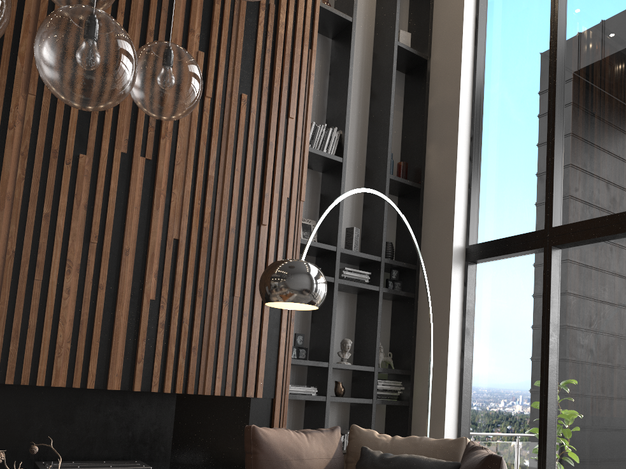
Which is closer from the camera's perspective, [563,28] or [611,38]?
[611,38]

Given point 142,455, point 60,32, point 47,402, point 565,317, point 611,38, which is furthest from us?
point 611,38

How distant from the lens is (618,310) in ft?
13.1

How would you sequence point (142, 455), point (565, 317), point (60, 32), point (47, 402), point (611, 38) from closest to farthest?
point (60, 32), point (47, 402), point (142, 455), point (565, 317), point (611, 38)

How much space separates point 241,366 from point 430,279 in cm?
214

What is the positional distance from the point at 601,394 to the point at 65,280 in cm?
379

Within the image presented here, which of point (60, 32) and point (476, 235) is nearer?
point (60, 32)

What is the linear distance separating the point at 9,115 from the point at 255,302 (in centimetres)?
200

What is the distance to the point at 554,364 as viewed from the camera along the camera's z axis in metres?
4.27

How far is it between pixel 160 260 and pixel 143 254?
12 cm

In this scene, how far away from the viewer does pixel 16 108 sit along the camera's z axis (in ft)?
11.8

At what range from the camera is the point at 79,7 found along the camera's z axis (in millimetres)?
1391

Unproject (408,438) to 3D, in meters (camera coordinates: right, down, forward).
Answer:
(0.59, 1.25, 3.31)

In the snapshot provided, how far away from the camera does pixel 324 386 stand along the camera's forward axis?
4.68m

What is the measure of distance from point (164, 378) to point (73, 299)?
2.62 feet

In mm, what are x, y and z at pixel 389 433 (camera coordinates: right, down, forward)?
(749, 1935, 5228)

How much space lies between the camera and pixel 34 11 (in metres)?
3.80

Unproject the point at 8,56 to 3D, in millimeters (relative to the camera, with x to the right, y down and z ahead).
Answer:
(-1885, -1083, 3648)

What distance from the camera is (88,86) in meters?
1.38

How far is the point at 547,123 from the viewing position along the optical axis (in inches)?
189

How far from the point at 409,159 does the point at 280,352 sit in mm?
2649

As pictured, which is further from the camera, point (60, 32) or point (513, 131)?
point (513, 131)

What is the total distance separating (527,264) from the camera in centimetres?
475
